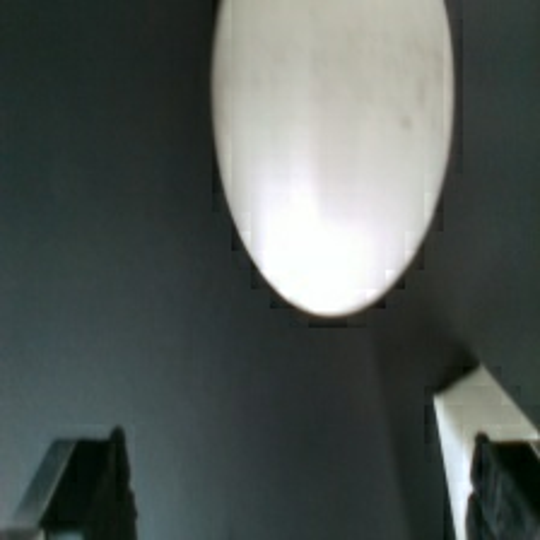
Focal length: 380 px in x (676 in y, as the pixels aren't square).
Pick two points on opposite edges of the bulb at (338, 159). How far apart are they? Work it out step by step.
True size ≈ 5.2 cm
Edges: (218, 159), (447, 159)
Apparent size = 447 - 218 = 229 px
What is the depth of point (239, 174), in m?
0.09
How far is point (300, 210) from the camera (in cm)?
8.4
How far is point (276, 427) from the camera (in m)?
0.15
